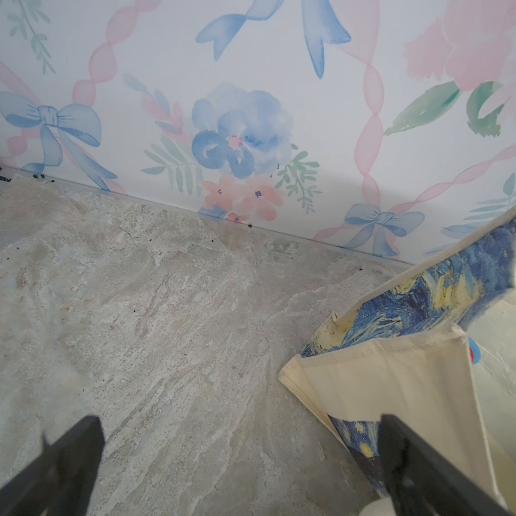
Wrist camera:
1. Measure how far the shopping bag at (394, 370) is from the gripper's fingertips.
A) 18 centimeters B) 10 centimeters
A
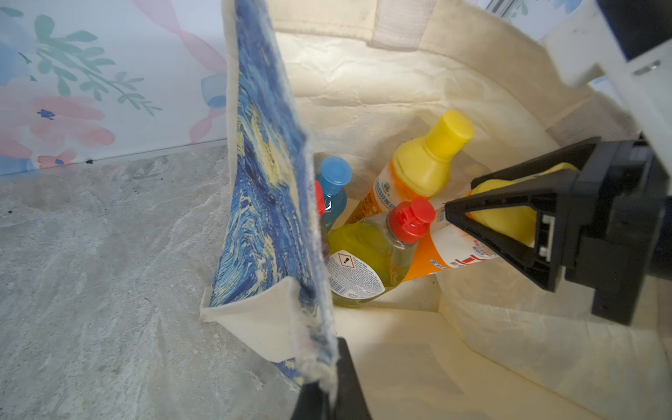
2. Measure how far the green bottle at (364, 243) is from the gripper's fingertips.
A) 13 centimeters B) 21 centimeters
A
